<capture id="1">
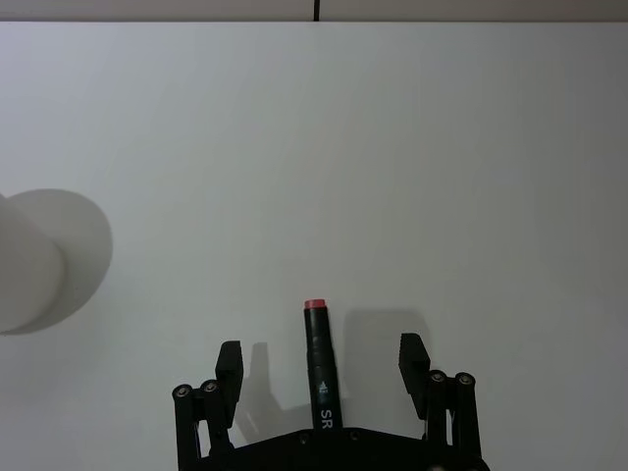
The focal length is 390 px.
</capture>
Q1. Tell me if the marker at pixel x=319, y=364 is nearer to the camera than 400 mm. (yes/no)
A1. Yes

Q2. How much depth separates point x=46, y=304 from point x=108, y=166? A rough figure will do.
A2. 40 mm

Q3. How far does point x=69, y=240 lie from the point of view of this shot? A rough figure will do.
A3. 252 mm

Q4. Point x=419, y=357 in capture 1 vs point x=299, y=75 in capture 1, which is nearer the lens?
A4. Point x=419, y=357 in capture 1

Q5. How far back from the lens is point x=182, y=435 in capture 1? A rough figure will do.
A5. 127 mm

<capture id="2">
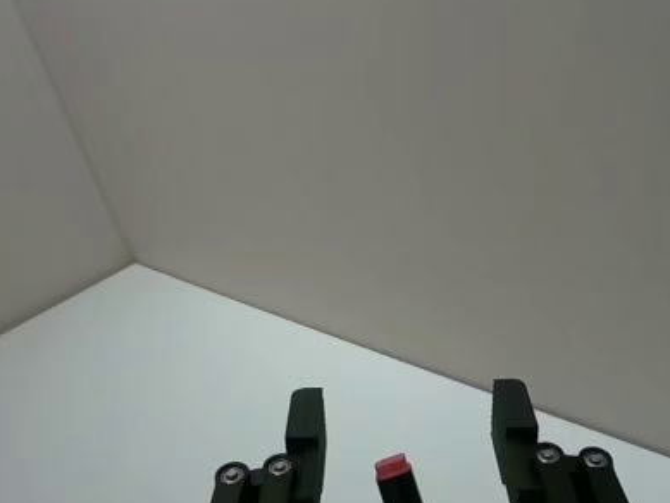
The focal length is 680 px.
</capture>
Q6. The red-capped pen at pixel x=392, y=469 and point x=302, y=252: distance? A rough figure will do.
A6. 358 mm

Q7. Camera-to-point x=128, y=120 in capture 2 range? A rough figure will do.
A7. 720 mm

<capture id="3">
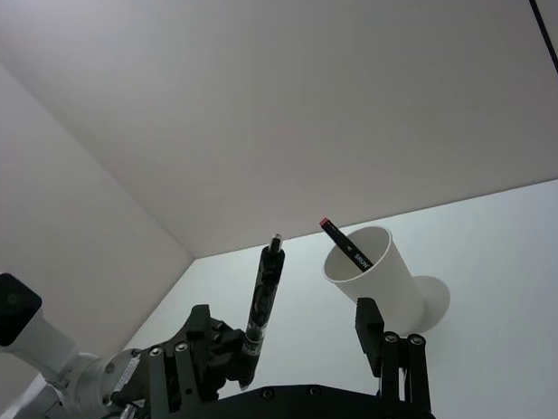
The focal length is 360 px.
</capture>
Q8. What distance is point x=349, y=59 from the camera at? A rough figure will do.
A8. 474 mm

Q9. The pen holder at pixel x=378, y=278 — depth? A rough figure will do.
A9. 372 mm

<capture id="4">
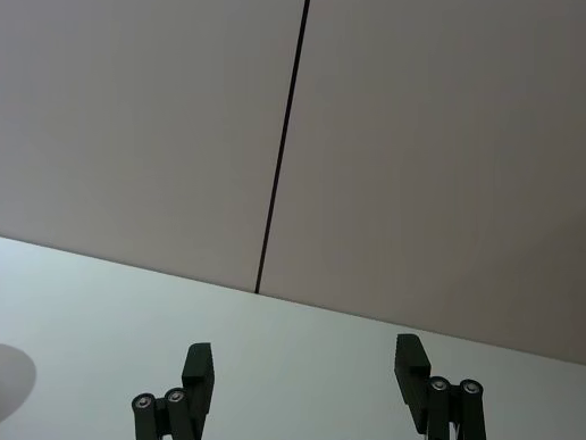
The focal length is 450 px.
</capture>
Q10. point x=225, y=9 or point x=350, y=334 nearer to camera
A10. Point x=225, y=9

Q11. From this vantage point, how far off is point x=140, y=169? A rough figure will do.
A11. 458 mm

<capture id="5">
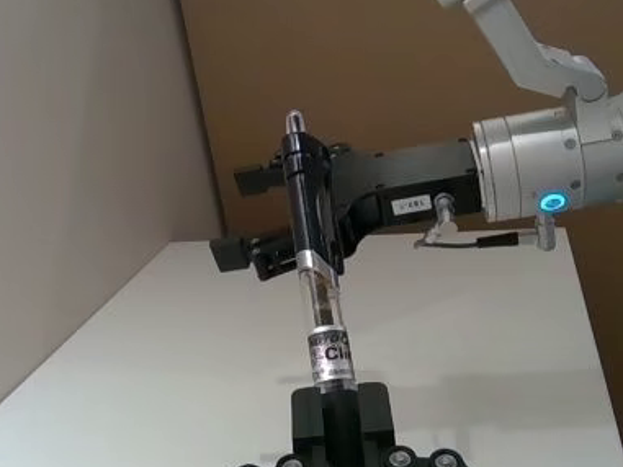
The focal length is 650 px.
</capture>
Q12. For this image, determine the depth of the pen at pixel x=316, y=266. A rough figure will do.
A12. 182 mm

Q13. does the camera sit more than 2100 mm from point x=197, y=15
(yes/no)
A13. No

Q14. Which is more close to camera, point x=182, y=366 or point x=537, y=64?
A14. Point x=537, y=64

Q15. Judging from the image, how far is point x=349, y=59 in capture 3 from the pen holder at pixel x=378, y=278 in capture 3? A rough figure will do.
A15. 291 mm

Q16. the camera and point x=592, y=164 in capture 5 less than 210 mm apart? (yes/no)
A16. No

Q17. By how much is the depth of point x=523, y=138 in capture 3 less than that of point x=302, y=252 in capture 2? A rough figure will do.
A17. 152 mm

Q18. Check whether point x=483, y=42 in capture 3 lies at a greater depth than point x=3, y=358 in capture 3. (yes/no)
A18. No

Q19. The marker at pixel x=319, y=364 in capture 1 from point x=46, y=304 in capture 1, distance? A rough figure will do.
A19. 170 mm

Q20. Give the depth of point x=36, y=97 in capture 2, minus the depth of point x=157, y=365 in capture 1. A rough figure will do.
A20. 575 mm

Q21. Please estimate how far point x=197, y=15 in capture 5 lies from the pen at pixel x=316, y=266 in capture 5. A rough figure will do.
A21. 741 mm

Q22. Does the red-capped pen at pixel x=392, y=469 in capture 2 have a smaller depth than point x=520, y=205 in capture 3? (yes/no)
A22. Yes

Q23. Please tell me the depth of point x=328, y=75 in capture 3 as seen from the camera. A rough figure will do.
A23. 504 mm

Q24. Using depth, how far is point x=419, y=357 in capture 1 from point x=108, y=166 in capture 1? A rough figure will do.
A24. 243 mm

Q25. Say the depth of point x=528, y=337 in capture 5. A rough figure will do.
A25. 564 mm

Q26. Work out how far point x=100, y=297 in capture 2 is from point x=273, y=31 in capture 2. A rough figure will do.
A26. 485 mm

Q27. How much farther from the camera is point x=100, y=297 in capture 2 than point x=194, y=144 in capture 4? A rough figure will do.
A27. 404 mm

